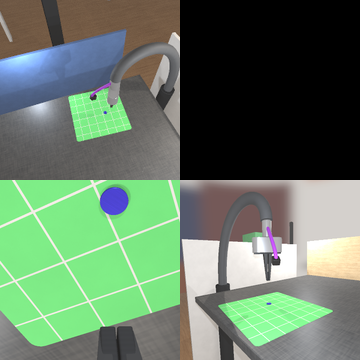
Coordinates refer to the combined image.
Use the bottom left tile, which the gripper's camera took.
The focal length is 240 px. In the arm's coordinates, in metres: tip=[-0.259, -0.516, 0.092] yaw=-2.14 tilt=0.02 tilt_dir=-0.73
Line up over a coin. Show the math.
Coin: pixel (114, 201)
Going straight down, the gripper lands at: (105, 240)
Gap right in the image ~ 0.005 m
Gap up in the image ~ 0.034 m
Image right, in the arm's axes = (cos(yaw), sin(yaw)) = (cos(-2.14), sin(-2.14)) = (-0.539, -0.842)
Image up, in the arm's axes = (-sin(yaw), cos(yaw)) = (0.842, -0.539)
Move = gap right * image right + gap up * image up = 0.005 * (-0.539, -0.842) + 0.034 * (0.842, -0.539) = (0.026, -0.023) m
New position = tip + move = (-0.259, -0.516) + (0.026, -0.023) = (-0.233, -0.539) m
Length of the move = sqrt(0.026**2 + (-0.023)**2) = 0.035 m
Lined up before the move (within 0.02 m)? 0.035 >= 0.02, so no
